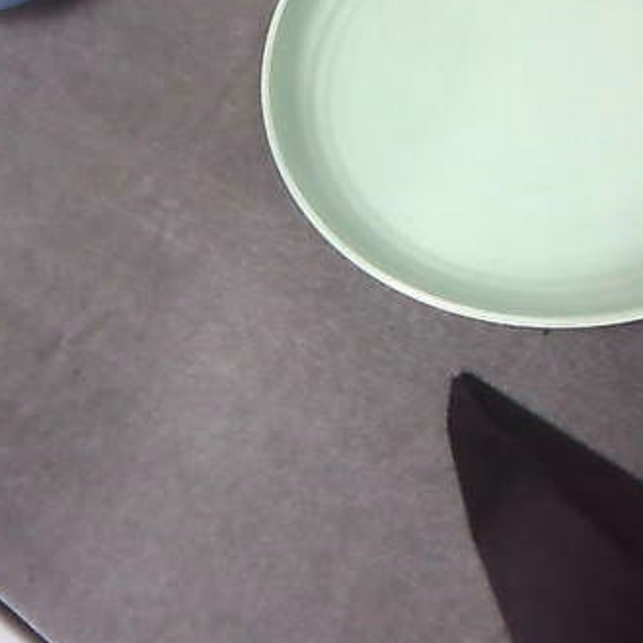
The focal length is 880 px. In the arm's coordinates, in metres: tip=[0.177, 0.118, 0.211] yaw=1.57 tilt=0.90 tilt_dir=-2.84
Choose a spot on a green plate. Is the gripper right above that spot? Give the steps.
Green plate: pixel (542, 80)
Spot straight below the gripper: (419, 543)
Error right in the image: about 0.063 m
Error up in the image: about 0.158 m
Image right, in the arm's axes = (cos(yaw), sin(yaw)) = (cos(1.57), sin(1.57)) = (0.001, 1.000)
Image up, in the arm's axes = (-sin(yaw), cos(yaw)) = (-1.000, 0.001)
Move = error right * image right + error up * image up = 0.063 * (0.001, 1.000) + 0.158 * (-1.000, 0.001) = (-0.158, 0.063) m
Target = tip + move = (0.177, 0.118) + (-0.158, 0.063) = (0.019, 0.181) m
Length of the move = sqrt((-0.158)^2 + 0.063^2) = 0.170 m
Lined up (within 0.02 m)? 0.170 >= 0.02, so no
